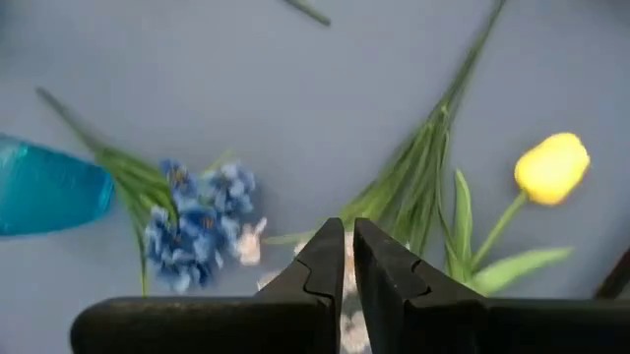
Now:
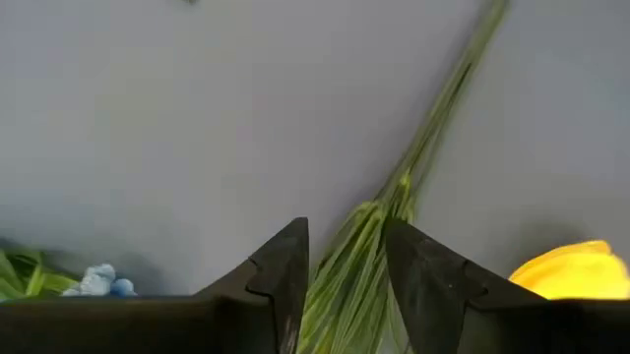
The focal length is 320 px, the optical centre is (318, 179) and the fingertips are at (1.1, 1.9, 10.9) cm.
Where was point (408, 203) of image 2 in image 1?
[446, 126]
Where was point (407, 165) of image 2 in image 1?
[446, 100]
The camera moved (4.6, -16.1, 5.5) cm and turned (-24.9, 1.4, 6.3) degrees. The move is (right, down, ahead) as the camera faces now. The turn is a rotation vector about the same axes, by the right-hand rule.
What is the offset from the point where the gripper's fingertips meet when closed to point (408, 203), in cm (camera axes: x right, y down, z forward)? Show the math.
Match in image 1: (446, 126)
Lens distortion: small
Without the rotation = (446, 126) rotated by (24.9, -1.4, -6.3) degrees = (446, -55)
Parallax in y = -55 − 203 = -258 px
Pixels from centre = -55 − 179 = -234 px
Depth = (focal length × move down − pixels from centre × move ahead) ÷ parallax = (320 × (-16.1) − (-234) × 5.5) ÷ (-258) = (-5152 − (-1287)) ÷ (-258) = -3865 ÷ (-258) = 15.0 cm
Right of the camera = (x − centre x) × depth ÷ focal length = (408 − 318) × 15.0 ÷ 320 = 4.2 cm
Down from the camera = (y − centre y) × depth ÷ focal length = (203 − 179) × 15.0 ÷ 320 = 1.1 cm
From the fingertips = (right, down, depth) − fingertips = (4.2, 1.1, 15.0) − (1.1, 1.9, 10.9) = (3.1, -0.8, 4.1) cm
Would the fingertips close on that exact spot? no
